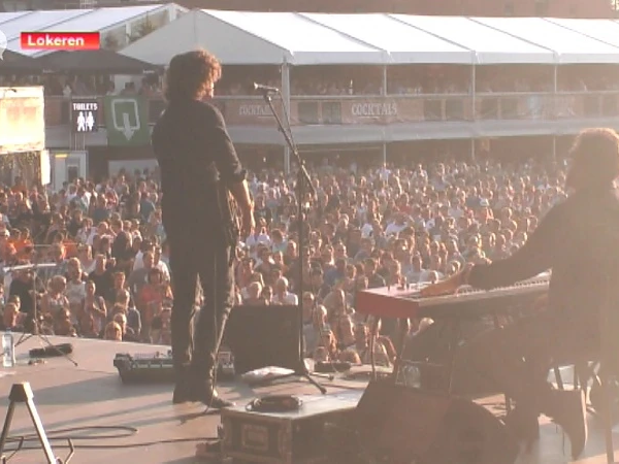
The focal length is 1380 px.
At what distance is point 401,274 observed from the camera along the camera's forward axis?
13.0 meters

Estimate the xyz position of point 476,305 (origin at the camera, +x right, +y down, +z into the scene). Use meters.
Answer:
(0.72, 0.32, 5.99)

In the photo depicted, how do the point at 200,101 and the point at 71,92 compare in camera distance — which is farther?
the point at 71,92

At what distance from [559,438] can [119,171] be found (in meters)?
22.0

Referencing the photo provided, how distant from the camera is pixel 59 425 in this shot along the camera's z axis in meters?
6.72

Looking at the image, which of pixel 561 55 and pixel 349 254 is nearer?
pixel 349 254

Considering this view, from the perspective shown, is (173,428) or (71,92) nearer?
(173,428)

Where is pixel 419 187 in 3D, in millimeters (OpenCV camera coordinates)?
(1907, -779, 23930)

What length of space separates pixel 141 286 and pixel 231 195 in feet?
22.9

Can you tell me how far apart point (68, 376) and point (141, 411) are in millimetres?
1222

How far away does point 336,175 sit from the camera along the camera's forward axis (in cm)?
2570

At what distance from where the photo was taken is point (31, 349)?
898 centimetres

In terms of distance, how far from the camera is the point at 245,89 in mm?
33086

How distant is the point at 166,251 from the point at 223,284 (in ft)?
29.1

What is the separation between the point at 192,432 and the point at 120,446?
1.30 ft

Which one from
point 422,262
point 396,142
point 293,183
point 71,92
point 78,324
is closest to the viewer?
point 78,324

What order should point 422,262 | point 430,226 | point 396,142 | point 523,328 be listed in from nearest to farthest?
point 523,328 < point 422,262 < point 430,226 < point 396,142

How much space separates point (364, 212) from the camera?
19647 mm

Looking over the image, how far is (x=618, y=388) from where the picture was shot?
645cm

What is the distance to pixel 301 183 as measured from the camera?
7.53 m

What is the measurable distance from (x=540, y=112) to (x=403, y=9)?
20.2 meters

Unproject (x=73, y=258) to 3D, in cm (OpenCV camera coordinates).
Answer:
(-234, 26, 1374)

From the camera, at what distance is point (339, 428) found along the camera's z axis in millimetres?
5936
